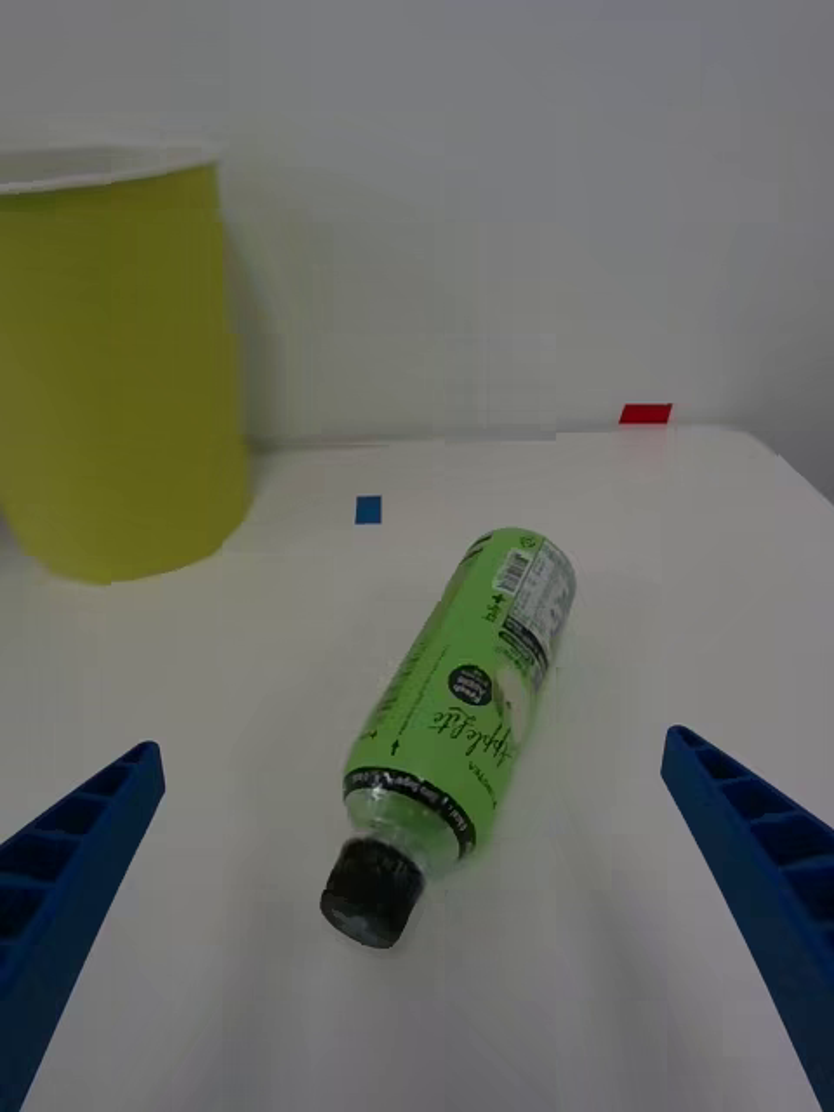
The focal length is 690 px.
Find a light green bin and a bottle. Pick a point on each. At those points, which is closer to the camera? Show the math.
Light green bin: at (113, 367), depth ≈ 35.1 cm
Bottle: at (459, 695), depth ≈ 26.8 cm
Comparison: 26.8 < 35.1
Closer: bottle
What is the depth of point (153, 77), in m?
0.417
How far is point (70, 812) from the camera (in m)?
0.113
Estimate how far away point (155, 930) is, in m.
0.258
